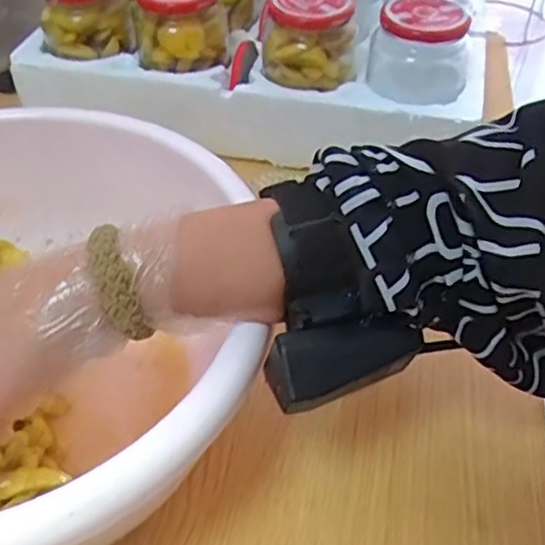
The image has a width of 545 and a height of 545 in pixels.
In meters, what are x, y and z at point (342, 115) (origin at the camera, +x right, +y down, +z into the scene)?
(0.057, -0.130, 0.536)

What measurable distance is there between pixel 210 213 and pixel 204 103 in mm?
298

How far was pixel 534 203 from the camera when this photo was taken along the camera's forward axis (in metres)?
0.28

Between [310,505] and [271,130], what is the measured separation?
0.32m

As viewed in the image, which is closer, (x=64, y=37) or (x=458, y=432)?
(x=458, y=432)

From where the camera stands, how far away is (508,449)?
40.1 centimetres

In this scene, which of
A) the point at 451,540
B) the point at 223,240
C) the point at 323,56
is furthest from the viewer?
the point at 323,56

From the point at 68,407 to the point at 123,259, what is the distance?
0.603 feet

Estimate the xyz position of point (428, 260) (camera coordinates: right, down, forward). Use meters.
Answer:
(0.069, -0.006, 0.287)

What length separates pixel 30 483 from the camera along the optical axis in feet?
1.12

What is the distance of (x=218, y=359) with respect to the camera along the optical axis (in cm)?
29.7

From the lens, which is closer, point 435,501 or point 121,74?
point 435,501

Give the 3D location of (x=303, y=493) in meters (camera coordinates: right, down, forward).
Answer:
(0.018, 0.129, 0.384)

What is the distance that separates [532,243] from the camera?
0.27 metres

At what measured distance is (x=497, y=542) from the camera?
367 millimetres

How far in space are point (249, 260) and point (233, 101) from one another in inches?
12.18

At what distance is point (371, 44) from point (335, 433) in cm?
32.4

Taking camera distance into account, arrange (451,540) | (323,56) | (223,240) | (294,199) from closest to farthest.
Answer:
(223,240)
(294,199)
(451,540)
(323,56)

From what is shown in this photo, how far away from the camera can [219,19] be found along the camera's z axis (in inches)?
22.45

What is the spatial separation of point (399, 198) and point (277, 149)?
0.31 m

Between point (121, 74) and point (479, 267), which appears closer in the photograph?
point (479, 267)

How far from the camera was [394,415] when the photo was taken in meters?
0.41

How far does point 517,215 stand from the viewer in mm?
275
